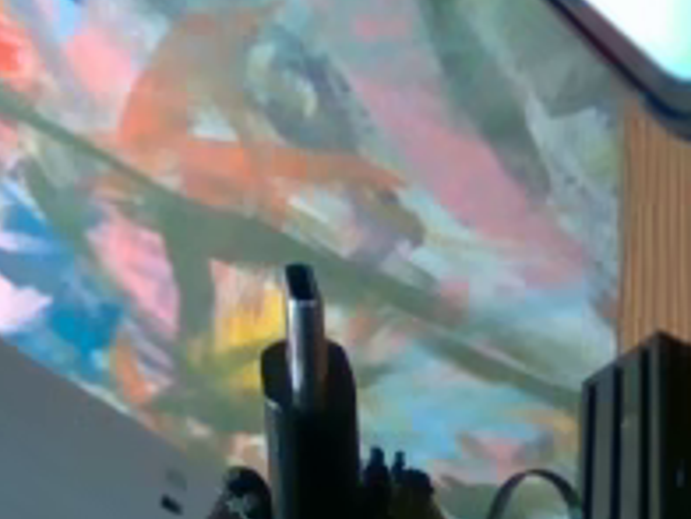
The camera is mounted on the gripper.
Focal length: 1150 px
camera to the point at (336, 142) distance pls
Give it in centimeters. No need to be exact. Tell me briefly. Looking through the camera, the point at (336, 142) is about 103 cm away.
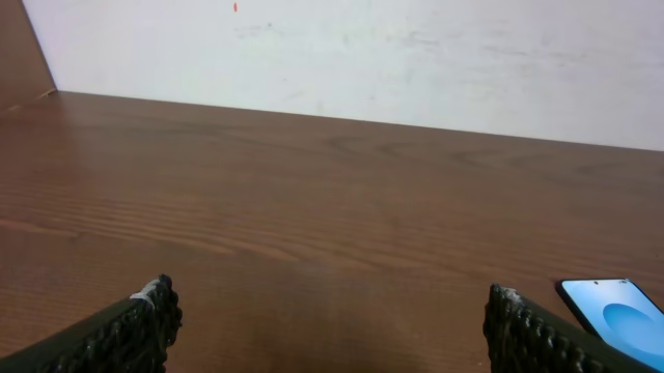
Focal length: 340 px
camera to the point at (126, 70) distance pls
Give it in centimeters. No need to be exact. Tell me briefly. Looking through the camera, the point at (126, 70) is about 59 cm away.
